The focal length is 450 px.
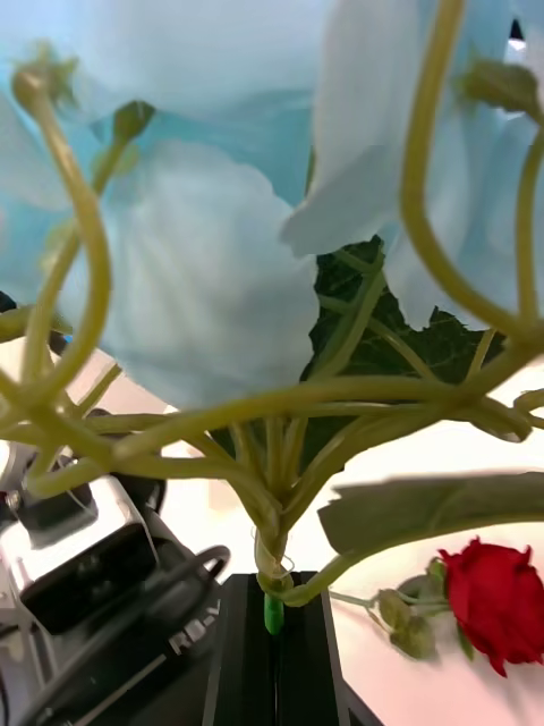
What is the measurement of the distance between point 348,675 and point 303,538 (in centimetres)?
15.3

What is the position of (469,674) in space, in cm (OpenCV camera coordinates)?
(15.4, 23.4, 33.2)

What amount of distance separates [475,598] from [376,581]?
0.141 meters

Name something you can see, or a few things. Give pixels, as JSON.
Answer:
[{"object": "blue flower", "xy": [192, 295]}]

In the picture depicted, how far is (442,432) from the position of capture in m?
0.478

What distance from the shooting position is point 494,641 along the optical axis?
0.292 meters

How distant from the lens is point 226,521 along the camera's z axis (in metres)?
0.644

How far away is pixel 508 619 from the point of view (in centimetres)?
29.0

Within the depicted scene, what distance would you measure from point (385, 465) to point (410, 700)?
0.717 ft

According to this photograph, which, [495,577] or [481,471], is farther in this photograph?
[481,471]

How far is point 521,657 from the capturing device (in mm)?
297

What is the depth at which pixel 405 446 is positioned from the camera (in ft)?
1.648

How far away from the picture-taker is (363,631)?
1.338 ft

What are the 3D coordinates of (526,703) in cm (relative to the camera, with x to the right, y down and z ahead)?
(17.7, 23.1, 30.1)

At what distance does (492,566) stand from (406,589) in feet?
0.318

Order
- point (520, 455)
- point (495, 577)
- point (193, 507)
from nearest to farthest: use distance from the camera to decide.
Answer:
point (495, 577)
point (520, 455)
point (193, 507)

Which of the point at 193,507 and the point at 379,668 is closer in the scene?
the point at 379,668

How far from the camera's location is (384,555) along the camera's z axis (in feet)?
1.442
